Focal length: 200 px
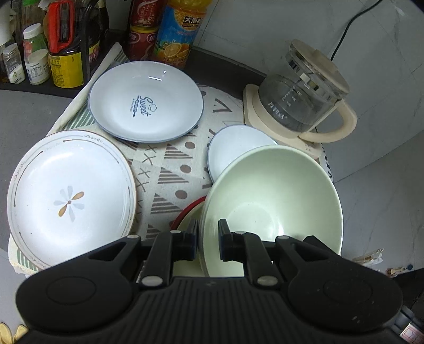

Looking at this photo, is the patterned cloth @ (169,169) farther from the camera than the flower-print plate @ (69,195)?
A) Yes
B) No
A
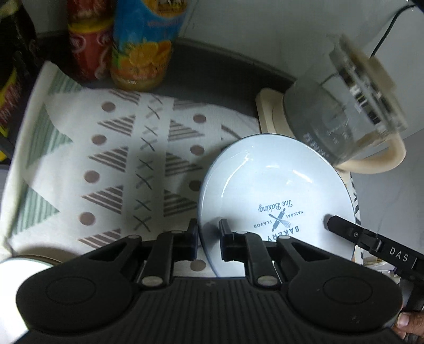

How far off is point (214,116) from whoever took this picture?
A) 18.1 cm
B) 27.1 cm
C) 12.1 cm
B
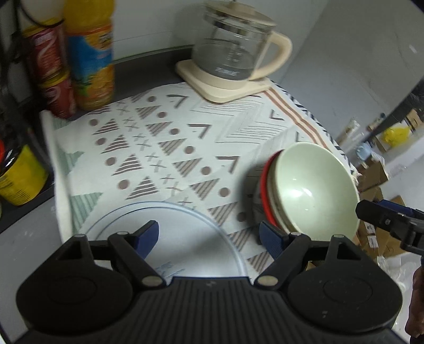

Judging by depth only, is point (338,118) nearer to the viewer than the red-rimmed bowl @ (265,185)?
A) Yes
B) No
B
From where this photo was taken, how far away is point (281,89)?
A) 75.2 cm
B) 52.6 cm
B
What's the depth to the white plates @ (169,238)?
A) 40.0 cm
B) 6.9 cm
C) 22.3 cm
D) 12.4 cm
C
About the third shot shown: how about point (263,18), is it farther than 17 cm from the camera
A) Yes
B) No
A
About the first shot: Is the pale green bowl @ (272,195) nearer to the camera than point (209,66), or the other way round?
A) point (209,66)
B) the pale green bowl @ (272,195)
B
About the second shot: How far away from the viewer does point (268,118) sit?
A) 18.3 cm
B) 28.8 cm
B
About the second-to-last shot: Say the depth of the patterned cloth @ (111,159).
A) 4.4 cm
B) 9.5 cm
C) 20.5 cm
C
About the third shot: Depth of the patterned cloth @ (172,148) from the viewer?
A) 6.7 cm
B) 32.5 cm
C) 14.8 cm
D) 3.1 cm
B
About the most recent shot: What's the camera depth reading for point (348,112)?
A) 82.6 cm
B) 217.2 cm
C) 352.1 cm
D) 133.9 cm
A
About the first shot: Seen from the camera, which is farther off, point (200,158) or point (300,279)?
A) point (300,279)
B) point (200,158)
B
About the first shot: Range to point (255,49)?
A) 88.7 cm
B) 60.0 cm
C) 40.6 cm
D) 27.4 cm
C
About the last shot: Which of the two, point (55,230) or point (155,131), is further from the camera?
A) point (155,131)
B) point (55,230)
A
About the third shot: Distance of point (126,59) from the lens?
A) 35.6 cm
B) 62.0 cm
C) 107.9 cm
A
